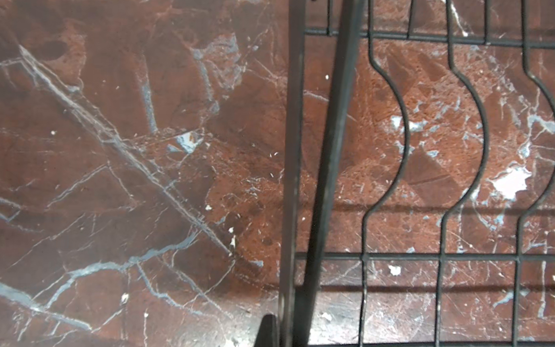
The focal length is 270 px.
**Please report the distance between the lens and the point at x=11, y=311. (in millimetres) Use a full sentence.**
From the lens, the point at x=11, y=311 is about 132 mm away.

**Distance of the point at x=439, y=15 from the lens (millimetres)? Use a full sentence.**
The point at x=439, y=15 lies at roughly 143 mm from the camera.

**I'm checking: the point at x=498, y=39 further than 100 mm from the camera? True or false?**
True.

